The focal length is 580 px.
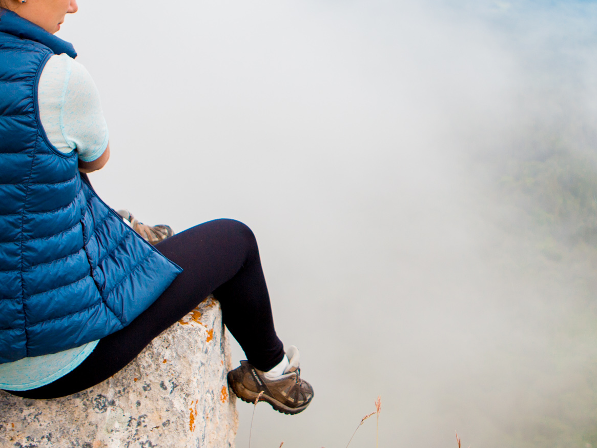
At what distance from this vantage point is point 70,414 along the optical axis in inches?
122

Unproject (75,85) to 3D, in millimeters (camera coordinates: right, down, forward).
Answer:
(-799, -529, 2310)

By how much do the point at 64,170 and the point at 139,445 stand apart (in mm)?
1475

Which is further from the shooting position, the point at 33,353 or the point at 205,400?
the point at 205,400

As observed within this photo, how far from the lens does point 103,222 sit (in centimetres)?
279

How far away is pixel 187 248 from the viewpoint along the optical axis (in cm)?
301

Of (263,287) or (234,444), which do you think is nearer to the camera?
(263,287)

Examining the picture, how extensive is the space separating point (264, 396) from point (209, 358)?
1.86ft

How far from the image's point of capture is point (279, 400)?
3684 millimetres

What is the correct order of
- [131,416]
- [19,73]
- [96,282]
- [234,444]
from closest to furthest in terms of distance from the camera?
[19,73] < [96,282] < [131,416] < [234,444]

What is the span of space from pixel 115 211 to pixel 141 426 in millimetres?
1054

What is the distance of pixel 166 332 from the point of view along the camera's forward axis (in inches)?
126

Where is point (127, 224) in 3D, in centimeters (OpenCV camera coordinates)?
(-72, -2, 279)

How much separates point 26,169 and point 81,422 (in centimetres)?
139

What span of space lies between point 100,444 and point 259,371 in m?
0.92

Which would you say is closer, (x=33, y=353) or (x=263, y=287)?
(x=33, y=353)

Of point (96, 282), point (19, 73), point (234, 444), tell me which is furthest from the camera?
point (234, 444)

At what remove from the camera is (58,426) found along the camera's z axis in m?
3.09

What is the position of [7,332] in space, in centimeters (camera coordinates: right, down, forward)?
(-103, 38, 245)

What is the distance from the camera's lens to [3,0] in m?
2.44

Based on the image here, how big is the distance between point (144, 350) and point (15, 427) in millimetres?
626

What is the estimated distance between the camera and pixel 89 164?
8.51 feet

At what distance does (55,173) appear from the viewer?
234 centimetres
